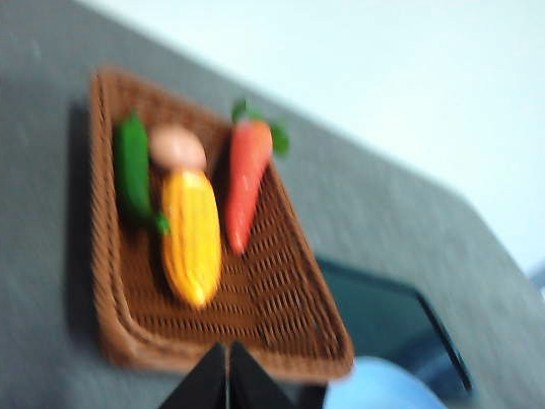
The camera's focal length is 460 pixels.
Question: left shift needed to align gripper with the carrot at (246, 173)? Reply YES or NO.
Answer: NO.

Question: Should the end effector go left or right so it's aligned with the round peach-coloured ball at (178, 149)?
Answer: left

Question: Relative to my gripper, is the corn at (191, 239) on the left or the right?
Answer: left

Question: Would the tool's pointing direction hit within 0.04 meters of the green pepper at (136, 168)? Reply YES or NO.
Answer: NO.

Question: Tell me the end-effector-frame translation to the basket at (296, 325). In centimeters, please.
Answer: 5.4 right, 11.9 down, 21.7 forward

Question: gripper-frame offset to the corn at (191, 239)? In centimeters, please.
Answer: 2.7 left, 4.1 down, 20.6 forward

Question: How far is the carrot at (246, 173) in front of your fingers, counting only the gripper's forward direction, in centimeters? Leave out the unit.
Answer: 33.3

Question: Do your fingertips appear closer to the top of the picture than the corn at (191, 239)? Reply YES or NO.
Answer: NO.

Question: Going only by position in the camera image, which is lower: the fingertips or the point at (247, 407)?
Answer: The point at (247, 407).

